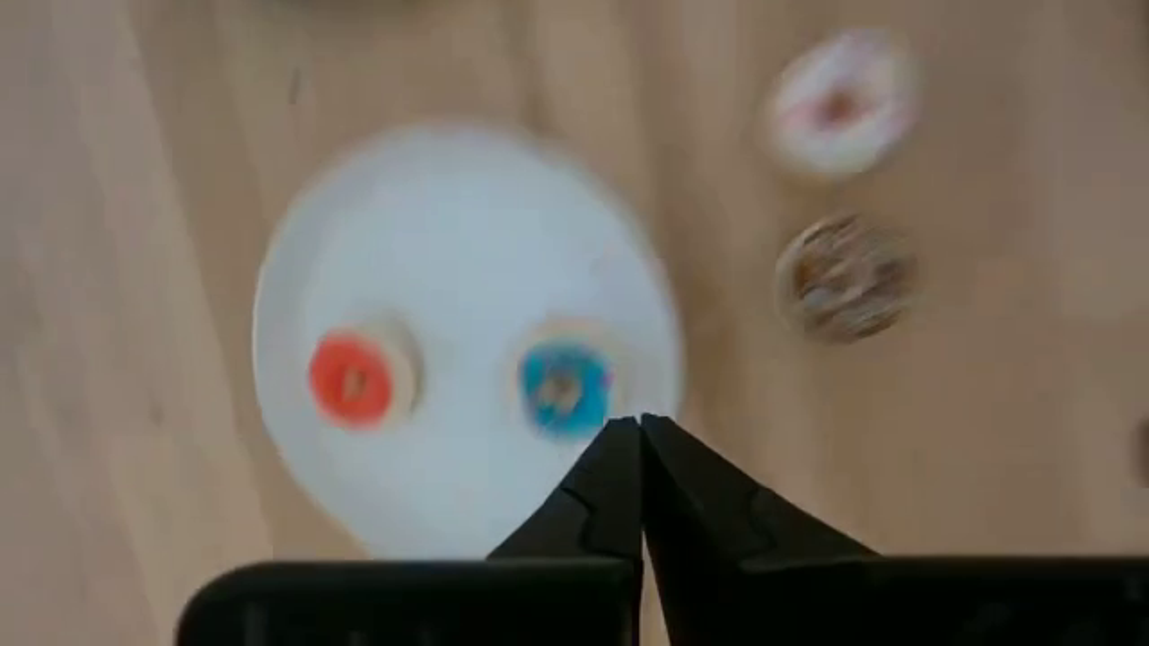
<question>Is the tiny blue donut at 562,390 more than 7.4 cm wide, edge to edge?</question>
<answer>no</answer>
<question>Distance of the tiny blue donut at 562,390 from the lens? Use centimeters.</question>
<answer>25.3 cm or so.</answer>
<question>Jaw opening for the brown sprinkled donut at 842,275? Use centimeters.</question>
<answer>5.1 cm or so.</answer>
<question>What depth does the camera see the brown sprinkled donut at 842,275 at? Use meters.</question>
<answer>Around 0.232 m.</answer>
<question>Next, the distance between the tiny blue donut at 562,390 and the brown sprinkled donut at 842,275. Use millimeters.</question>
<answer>My estimate is 125 mm.</answer>
